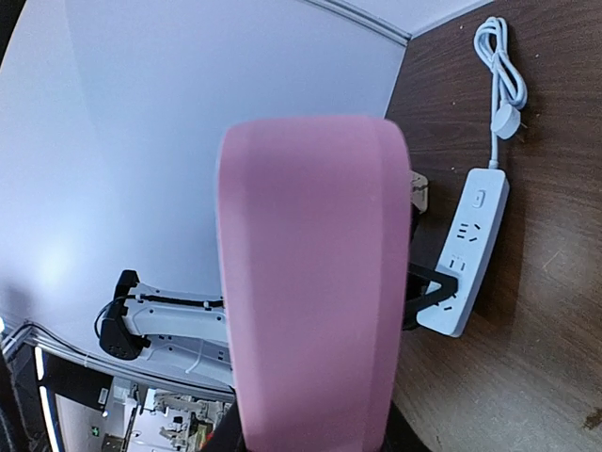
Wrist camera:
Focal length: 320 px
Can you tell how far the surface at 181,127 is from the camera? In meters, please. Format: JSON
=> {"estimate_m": 0.607}
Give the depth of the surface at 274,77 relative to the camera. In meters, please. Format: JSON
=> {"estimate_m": 0.621}
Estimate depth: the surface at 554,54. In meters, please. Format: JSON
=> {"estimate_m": 0.245}
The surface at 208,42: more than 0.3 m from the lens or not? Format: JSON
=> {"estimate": true}
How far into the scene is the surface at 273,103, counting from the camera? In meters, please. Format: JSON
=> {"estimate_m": 0.633}
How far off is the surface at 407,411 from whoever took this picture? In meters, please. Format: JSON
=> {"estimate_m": 0.336}
